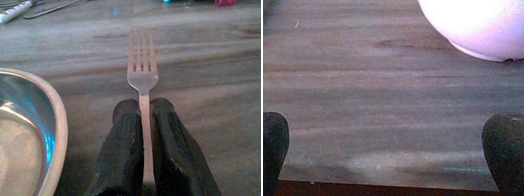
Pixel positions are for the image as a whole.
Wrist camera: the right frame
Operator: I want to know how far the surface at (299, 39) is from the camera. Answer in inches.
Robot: The surface at (299, 39) sits about 9.4 inches away.
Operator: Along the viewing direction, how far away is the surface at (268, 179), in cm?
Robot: It's roughly 8.1 centimeters from the lens.
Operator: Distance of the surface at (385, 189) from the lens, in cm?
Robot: About 16.1 centimeters.
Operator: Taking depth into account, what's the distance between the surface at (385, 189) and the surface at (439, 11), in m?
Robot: About 0.116 meters apart.
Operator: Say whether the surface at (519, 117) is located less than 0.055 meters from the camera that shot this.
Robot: no
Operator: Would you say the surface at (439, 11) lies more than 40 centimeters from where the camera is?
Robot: no
